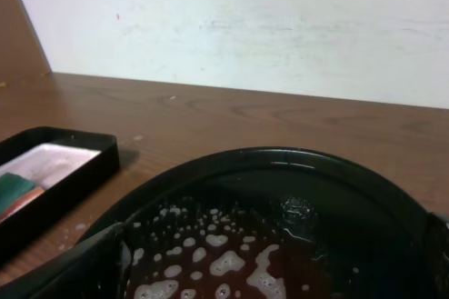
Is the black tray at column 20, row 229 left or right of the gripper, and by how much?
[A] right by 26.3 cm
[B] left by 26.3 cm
[B] left by 26.3 cm
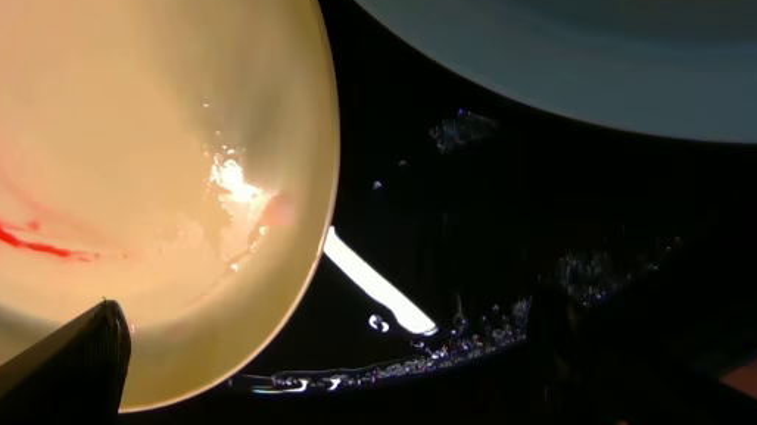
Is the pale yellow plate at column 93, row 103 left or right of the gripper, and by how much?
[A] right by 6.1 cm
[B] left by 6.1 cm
[B] left by 6.1 cm
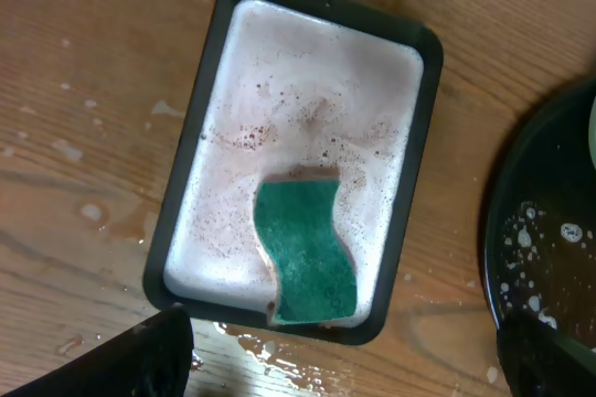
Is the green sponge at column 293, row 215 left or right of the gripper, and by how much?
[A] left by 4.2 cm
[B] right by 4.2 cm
[A] left by 4.2 cm
